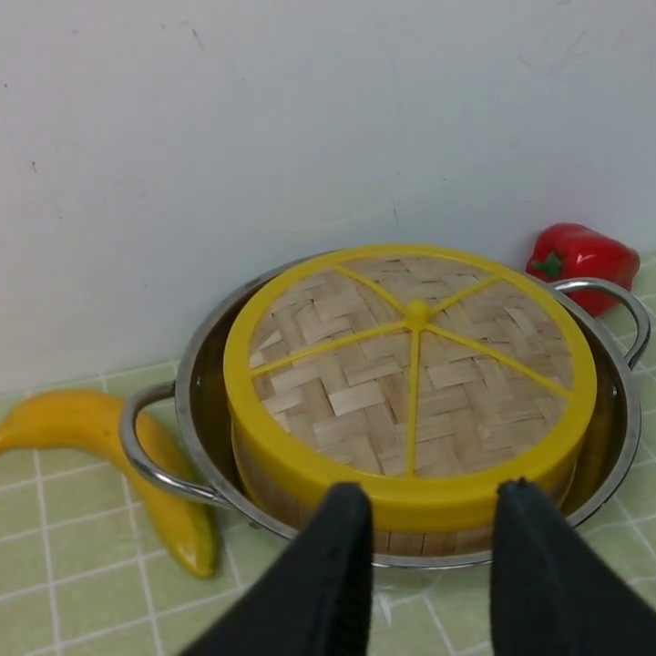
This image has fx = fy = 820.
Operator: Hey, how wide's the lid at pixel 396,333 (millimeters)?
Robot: ~210mm
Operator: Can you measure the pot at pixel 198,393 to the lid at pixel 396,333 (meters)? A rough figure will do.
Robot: ~0.12m
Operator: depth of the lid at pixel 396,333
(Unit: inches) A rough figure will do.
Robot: ~18in
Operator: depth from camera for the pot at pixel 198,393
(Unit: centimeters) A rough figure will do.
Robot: ~48cm
